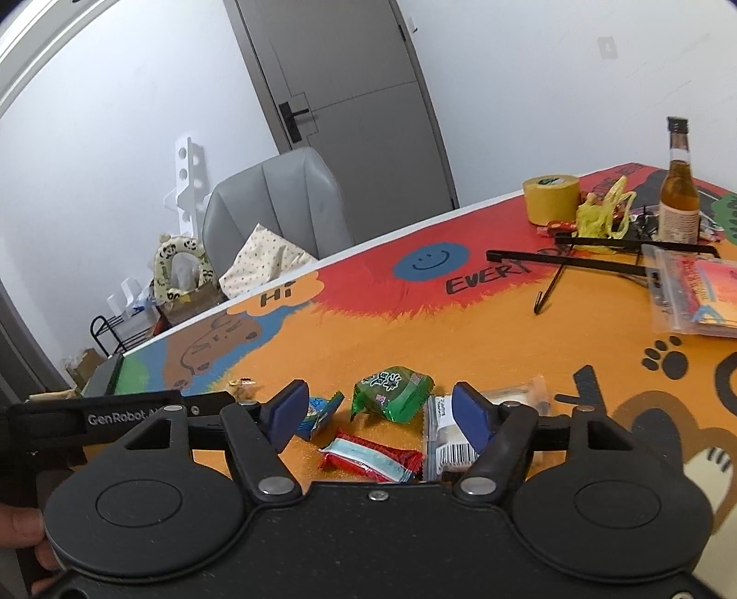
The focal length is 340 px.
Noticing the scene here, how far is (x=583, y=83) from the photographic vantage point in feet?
2.00

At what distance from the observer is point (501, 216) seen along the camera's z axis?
463 millimetres

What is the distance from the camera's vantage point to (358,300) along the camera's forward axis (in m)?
0.39

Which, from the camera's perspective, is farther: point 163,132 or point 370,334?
point 163,132

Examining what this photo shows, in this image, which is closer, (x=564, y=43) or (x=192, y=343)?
(x=192, y=343)

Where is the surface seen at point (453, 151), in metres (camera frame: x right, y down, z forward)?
(0.409, -0.828, 1.716)

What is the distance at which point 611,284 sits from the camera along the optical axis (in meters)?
0.27

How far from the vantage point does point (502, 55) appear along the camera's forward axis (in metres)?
0.86

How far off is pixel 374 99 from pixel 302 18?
25.22 inches

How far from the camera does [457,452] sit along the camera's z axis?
0.17 m

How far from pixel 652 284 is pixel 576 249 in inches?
4.85

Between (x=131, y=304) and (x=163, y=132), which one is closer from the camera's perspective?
(x=163, y=132)

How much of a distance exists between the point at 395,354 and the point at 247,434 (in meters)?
0.23

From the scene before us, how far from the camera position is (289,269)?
0.99 meters

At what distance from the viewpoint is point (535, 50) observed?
2.319 feet

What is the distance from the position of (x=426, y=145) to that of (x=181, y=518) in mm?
2029

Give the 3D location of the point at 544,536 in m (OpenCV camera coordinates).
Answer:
(0.026, 0.036, 0.040)

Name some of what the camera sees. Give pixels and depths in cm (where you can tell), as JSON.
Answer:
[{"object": "white barcoded pack", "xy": [449, 443], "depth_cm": 17.4}, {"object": "green packet", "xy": [392, 392], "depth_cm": 21.5}, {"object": "glass bottle", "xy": [678, 194]}, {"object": "yellow tape roll", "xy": [551, 198], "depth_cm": 37.6}, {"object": "red packet", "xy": [371, 459], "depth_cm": 19.1}, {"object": "clear zip bag", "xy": [696, 290]}]
